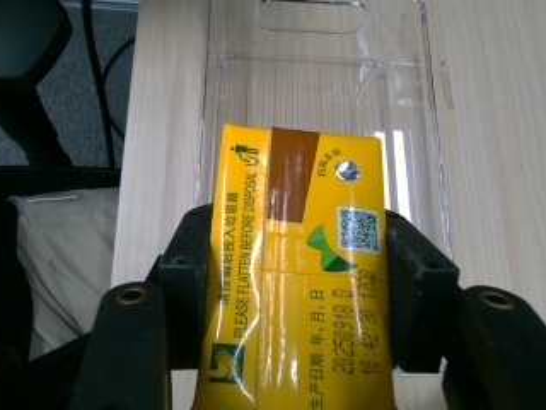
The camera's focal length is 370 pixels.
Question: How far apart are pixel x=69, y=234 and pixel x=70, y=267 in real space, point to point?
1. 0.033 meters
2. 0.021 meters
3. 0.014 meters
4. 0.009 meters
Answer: 1

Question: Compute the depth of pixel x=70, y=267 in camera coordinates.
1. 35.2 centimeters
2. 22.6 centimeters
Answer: 1

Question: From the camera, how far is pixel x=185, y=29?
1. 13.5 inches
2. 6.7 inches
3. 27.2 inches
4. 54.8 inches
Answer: 1

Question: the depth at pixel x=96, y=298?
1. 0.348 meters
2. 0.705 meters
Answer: 1

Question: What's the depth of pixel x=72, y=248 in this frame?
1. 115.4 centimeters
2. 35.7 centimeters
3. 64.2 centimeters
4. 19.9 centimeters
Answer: 2

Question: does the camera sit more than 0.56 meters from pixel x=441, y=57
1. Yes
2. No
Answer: 2

